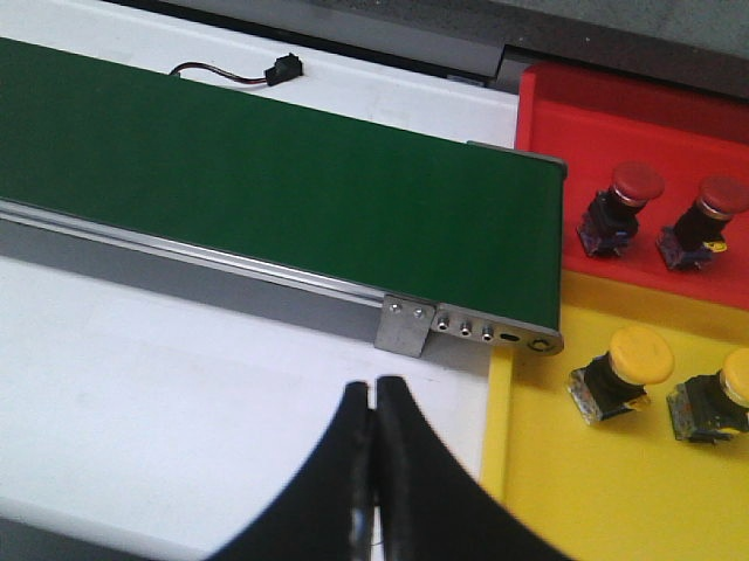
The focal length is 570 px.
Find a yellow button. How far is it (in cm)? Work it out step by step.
Pixel: (640, 353)
Endpoints: (610, 354), (672, 354)
Size in pixels = 672 − 610 = 62 px
Actual size ≈ 3.7 cm
Distance from the camera = focal length × actual size / size in pixels = 570 × 3.7 / 62 = 34.0 cm
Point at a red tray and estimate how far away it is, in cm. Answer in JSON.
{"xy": [591, 119], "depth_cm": 58.3}
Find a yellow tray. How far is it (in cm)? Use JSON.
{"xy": [610, 490], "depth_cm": 37.0}
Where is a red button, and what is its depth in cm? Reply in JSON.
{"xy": [723, 193], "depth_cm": 42.5}
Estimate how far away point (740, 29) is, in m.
0.532
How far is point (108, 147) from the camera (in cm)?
40.4
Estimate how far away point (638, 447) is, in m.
0.390
